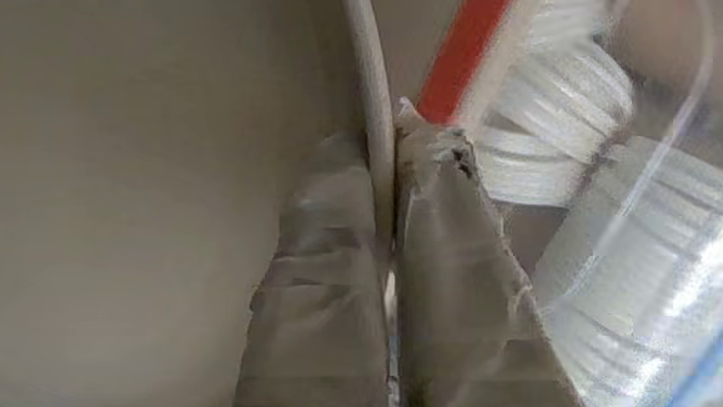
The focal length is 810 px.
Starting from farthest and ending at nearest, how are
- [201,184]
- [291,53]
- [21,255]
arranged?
1. [21,255]
2. [201,184]
3. [291,53]

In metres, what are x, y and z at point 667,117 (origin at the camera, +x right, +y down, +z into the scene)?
(0.121, -0.034, 0.325)

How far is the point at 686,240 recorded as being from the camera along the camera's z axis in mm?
337

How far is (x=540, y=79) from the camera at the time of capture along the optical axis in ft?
1.179

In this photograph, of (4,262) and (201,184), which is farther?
(4,262)

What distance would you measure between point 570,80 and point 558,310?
4.11 inches

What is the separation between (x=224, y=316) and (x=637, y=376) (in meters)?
0.242

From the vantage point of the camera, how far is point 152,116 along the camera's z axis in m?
0.163

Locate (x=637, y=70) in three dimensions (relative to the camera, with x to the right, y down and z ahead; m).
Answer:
(0.123, -0.060, 0.365)

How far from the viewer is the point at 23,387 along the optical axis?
0.626 ft

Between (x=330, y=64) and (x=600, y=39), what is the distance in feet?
0.852

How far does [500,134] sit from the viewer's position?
1.212 feet

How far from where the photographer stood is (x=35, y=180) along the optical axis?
0.185 meters

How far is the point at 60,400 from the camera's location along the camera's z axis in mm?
187

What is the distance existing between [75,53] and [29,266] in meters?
0.057

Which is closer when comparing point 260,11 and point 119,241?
point 260,11

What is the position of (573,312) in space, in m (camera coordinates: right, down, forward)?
(0.095, 0.050, 0.370)

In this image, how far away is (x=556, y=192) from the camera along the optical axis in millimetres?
374

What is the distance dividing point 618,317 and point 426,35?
238mm

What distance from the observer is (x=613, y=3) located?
36.4 centimetres

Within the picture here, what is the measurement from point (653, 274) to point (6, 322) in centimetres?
26.0

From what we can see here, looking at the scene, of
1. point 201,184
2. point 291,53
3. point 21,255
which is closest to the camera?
point 291,53
